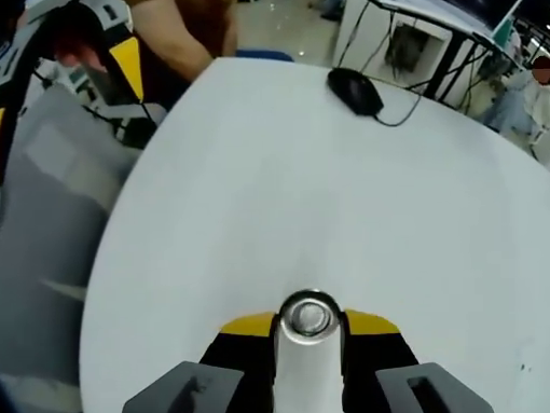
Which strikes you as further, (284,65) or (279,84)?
(284,65)

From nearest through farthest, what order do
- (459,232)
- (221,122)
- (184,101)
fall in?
(459,232) < (221,122) < (184,101)

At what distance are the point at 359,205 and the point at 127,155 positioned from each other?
31.9cm

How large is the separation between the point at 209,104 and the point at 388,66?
217.4 centimetres

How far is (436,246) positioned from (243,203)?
8.59 inches

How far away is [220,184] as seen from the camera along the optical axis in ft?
0.803

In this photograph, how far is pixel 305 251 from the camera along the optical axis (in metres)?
0.210

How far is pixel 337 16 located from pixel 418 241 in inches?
140.06

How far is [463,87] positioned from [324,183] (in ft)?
6.192

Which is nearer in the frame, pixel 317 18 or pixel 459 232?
pixel 459 232

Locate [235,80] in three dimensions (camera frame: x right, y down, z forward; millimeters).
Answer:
(-71, -211, 340)

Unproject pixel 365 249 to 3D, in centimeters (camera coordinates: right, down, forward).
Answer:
(8.7, 4.2, 20.9)

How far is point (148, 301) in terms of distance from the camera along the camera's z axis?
187 millimetres

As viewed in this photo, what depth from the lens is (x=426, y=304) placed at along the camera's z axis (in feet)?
0.588

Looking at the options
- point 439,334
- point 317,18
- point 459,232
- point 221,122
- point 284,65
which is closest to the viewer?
point 439,334

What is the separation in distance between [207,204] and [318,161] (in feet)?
0.436

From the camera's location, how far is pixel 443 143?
28.1 cm

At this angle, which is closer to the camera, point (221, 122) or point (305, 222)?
point (305, 222)

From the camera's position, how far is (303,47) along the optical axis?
6.358 feet

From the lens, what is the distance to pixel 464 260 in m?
0.197

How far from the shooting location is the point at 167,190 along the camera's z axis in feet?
0.797

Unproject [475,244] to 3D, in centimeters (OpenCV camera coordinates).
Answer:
(25.1, 4.7, 20.5)

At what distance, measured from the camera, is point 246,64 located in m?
0.367
